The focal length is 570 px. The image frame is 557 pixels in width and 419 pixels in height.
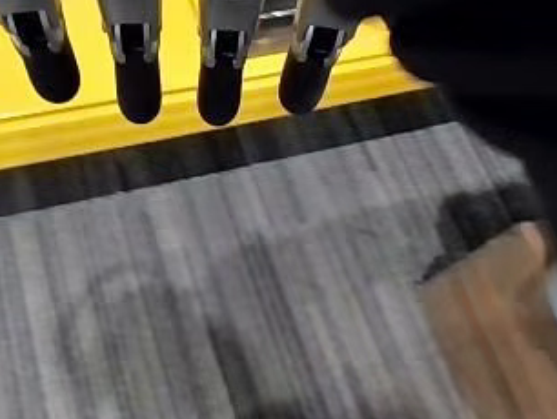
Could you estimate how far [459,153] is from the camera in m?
0.81

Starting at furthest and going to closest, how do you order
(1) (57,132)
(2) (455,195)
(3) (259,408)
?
1. (2) (455,195)
2. (3) (259,408)
3. (1) (57,132)

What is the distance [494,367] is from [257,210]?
0.30 meters

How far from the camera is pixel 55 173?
0.65 meters

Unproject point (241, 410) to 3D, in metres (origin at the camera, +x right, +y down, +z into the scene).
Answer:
(-0.039, 0.210, 0.584)

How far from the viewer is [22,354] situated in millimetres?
548

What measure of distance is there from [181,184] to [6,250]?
0.717 feet

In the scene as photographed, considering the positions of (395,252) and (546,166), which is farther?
(395,252)

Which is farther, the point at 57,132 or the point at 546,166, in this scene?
the point at 57,132

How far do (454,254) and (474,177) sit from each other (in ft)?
0.39

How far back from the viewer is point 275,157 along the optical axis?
2.424 feet

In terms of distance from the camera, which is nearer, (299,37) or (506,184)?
(299,37)

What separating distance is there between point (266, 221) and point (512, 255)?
259 mm

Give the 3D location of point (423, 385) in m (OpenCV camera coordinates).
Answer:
(0.155, 0.193, 0.647)

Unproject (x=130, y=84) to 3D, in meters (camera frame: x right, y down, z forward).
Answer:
(-0.044, -0.037, 0.166)

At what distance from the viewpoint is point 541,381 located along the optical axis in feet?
1.88

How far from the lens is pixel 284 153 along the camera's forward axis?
0.74m

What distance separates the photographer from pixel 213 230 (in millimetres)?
670

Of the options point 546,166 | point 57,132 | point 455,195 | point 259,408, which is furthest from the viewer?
point 455,195

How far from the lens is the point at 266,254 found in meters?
0.67

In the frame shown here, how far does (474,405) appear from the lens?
0.64 metres

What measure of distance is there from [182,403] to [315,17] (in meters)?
0.49

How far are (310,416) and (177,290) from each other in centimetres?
19.5
